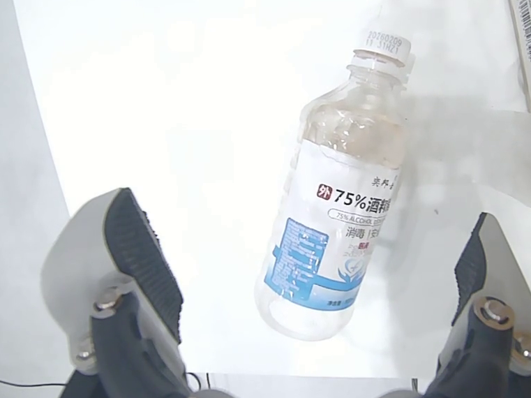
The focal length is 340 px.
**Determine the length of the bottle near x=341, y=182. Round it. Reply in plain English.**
17 cm, roughly.

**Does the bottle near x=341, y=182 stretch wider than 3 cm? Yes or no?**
yes

